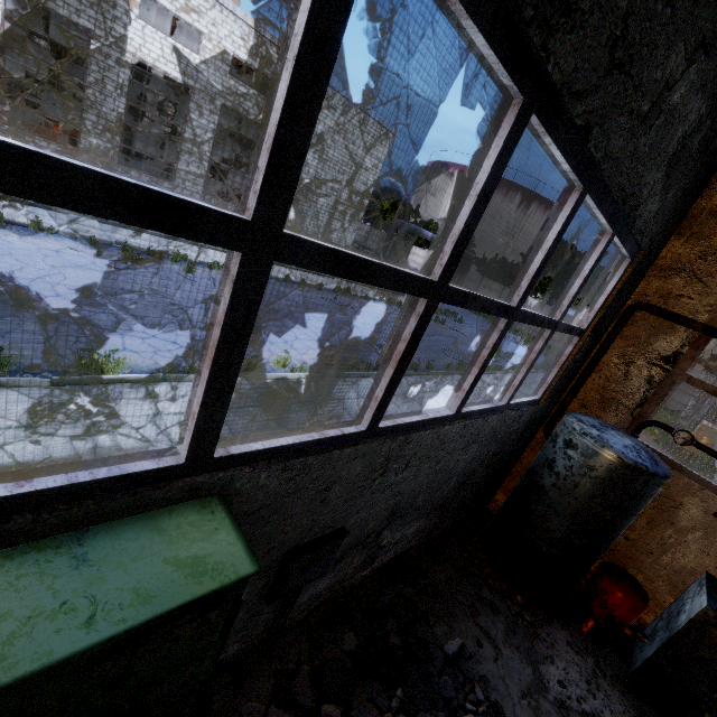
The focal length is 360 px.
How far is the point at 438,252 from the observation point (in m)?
2.28

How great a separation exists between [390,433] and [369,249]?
49.7 metres

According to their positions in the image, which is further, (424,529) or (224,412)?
(424,529)

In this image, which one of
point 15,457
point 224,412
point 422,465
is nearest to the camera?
point 224,412

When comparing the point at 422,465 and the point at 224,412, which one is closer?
the point at 224,412

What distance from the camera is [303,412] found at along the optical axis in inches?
311

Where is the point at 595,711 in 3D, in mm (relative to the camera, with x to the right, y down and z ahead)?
(2853, 4256, 4316)

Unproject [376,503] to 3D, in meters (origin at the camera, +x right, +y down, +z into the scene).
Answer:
(0.18, 1.41, 3.48)

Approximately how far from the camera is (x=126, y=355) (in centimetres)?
724

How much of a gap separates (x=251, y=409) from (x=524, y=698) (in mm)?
5903

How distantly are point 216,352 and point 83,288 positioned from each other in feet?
32.9

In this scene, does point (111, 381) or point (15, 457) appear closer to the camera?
point (15, 457)

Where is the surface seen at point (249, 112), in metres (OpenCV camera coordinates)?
(-6.66, -14.99, 21.86)

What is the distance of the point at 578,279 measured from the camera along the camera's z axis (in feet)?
13.3

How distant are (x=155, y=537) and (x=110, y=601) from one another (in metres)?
0.29

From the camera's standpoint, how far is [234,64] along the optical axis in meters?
26.8

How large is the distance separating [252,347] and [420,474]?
715cm

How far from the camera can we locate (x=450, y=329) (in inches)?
947

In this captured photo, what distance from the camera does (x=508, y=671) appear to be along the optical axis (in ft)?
14.3

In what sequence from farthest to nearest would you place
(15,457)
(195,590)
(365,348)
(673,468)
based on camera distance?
1. (365,348)
2. (673,468)
3. (15,457)
4. (195,590)

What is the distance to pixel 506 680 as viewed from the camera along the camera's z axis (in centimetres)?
424

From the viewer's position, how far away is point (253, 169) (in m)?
1.34

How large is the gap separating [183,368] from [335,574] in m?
5.61
